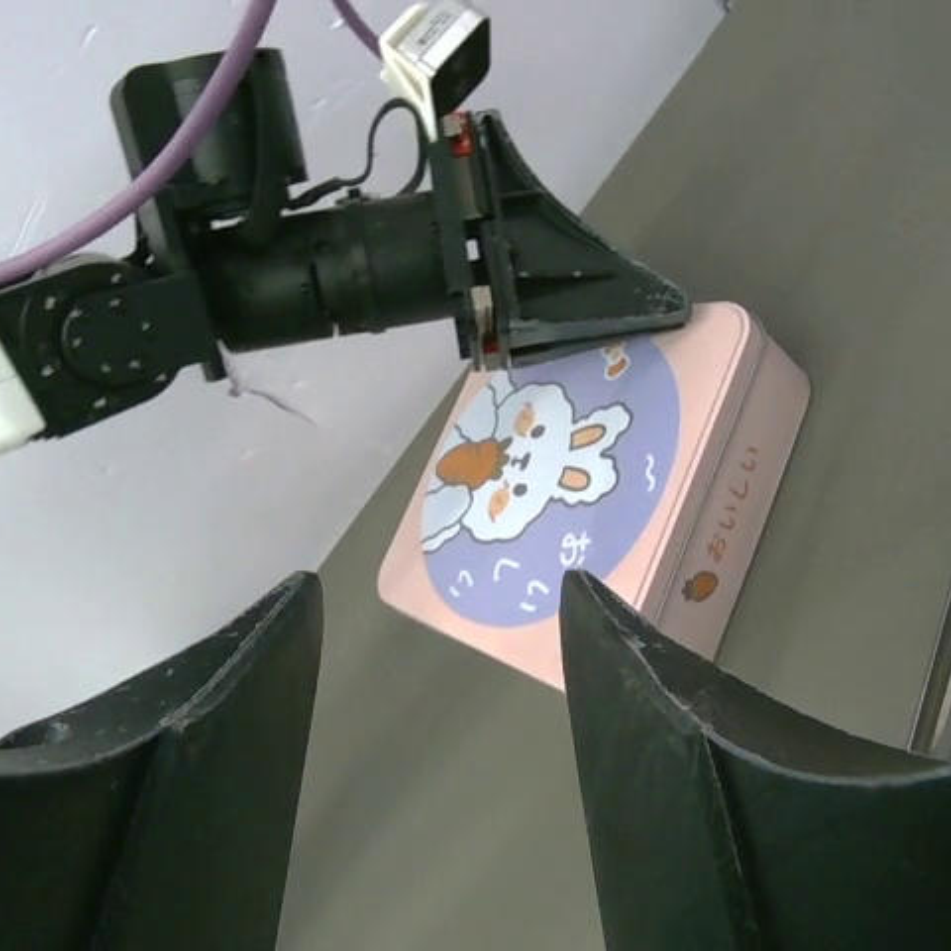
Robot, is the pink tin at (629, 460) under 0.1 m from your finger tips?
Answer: No
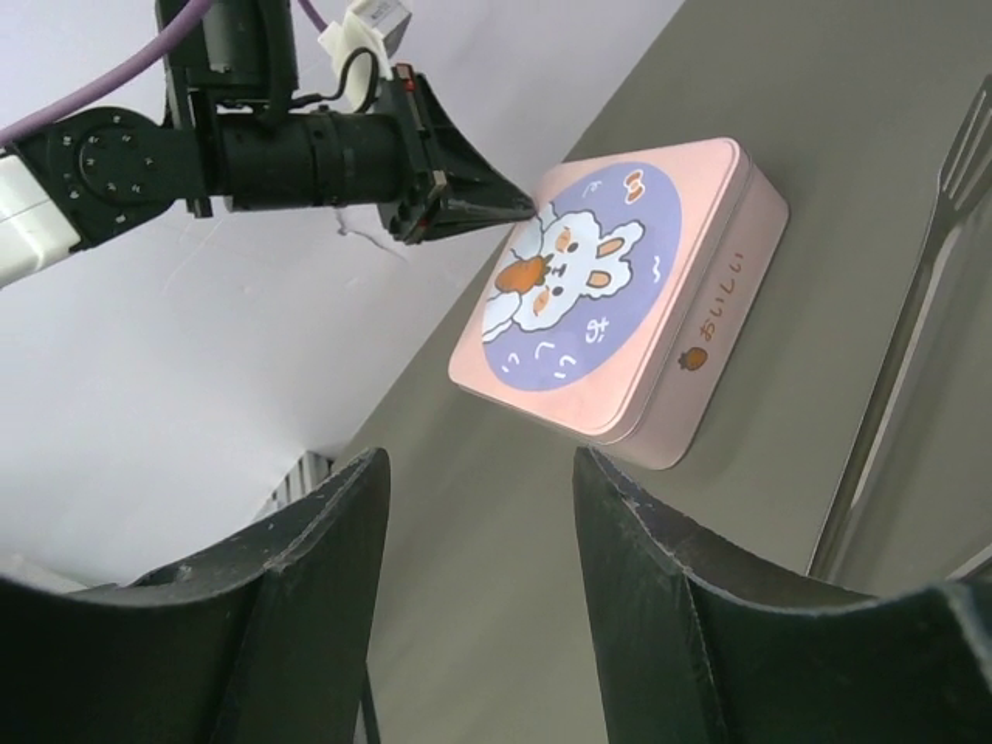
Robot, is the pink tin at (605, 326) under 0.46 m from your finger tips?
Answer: Yes
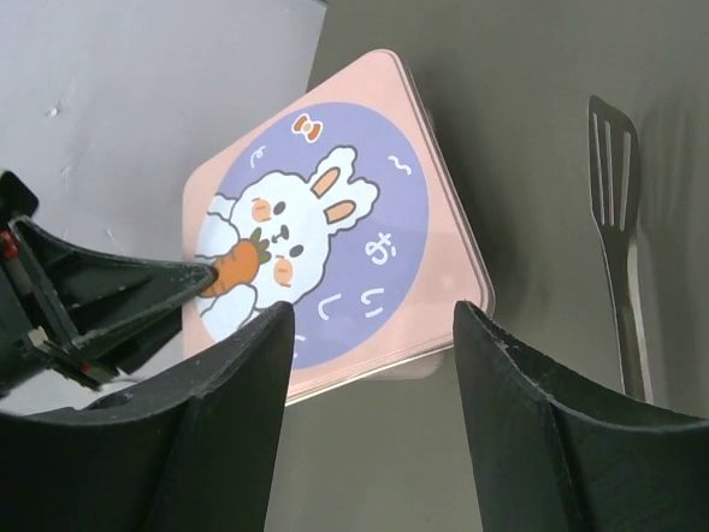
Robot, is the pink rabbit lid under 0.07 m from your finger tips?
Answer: No
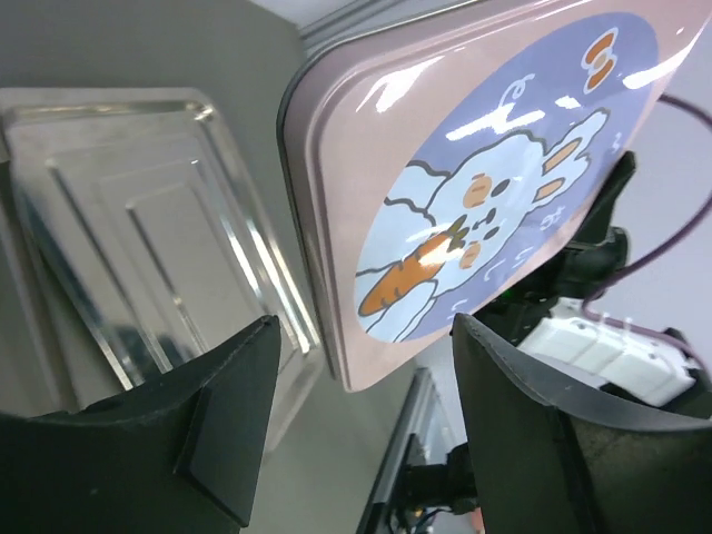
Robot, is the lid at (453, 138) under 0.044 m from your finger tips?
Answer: No
